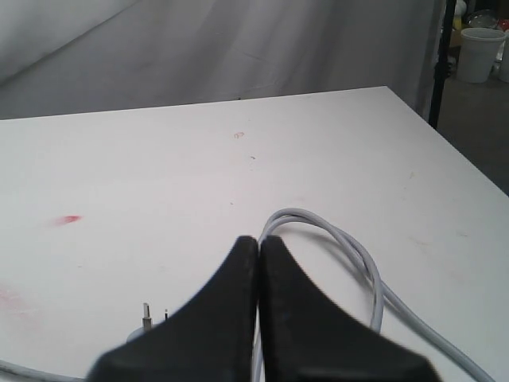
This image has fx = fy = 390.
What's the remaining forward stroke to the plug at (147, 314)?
Still 125mm.
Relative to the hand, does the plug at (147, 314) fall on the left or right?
I'd say left.
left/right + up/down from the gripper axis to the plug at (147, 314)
Go 75mm left and 116mm down.
